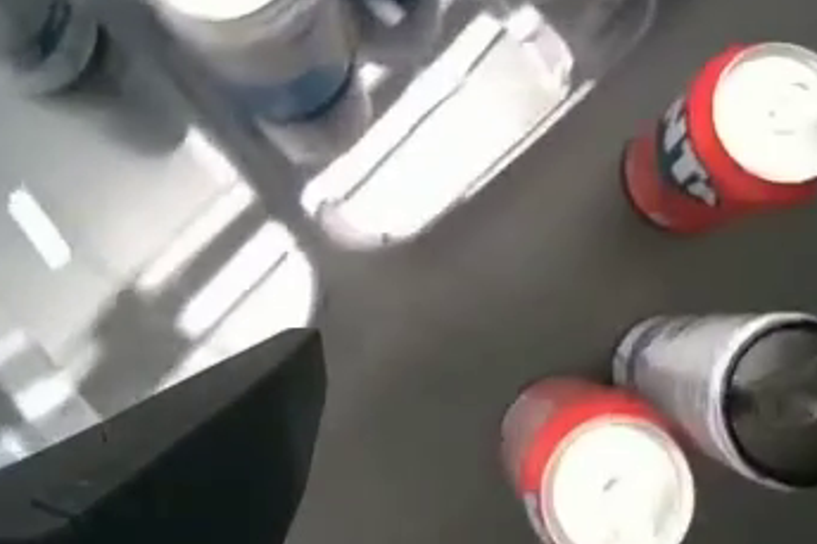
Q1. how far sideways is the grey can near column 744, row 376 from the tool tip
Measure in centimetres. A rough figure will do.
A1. right: 6 cm

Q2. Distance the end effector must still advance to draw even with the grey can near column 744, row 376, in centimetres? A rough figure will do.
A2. 12 cm

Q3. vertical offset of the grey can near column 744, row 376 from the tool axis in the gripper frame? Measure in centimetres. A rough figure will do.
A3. down: 7 cm

